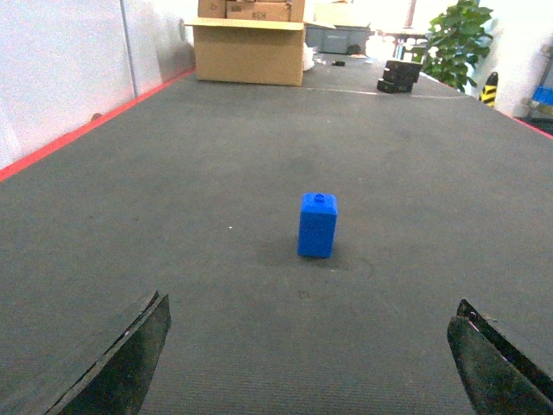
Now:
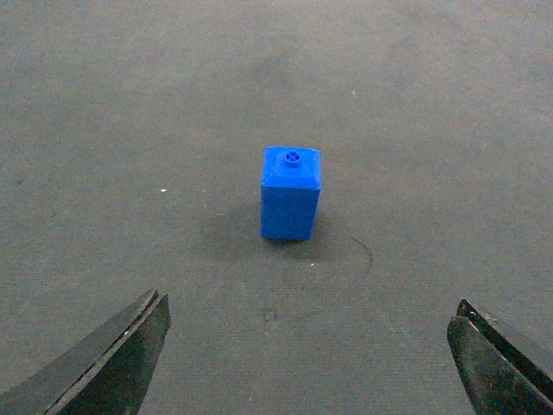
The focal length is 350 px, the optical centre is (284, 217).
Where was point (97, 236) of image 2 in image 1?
[188, 249]
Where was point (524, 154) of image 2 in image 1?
[486, 217]
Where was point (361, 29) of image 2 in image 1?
[366, 142]
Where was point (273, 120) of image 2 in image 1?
[303, 193]
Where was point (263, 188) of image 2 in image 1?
[301, 214]
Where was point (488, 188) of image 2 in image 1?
[458, 236]
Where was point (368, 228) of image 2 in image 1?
[371, 253]
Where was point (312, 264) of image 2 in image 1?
[332, 270]
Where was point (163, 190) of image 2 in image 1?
[230, 227]
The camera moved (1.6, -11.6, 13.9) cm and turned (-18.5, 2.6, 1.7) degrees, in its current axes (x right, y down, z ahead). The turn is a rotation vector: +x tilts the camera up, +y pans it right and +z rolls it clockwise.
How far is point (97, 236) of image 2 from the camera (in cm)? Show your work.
In image 1: (188, 249)
Lens distortion: small
Without the rotation = (188, 249) rotated by (18.5, -2.6, -1.7) degrees = (168, 137)
Parallax in y = 137 - 236 = -99 px
Pixels from centre = 137 - 217 = -80 px
Depth = (focal length * move down - pixels from centre * move ahead) / parallax = (350 * (-11.6) - (-80) * 13.9) / (-99) = (-4060 - (-1112)) / (-99) = -2948 / (-99) = 29.8 cm
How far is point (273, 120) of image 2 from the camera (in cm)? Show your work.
In image 1: (303, 193)
Lens distortion: small
Without the rotation = (303, 193) rotated by (18.5, -2.6, -1.7) degrees = (285, 72)
Parallax in y = 72 - 120 = -48 px
Pixels from centre = 72 - 217 = -145 px
Depth = (focal length * move down - pixels from centre * move ahead) / parallax = (350 * (-11.6) - (-145) * 13.9) / (-48) = (-4060 - (-2015.5)) / (-48) = -2044.5 / (-48) = 42.6 cm
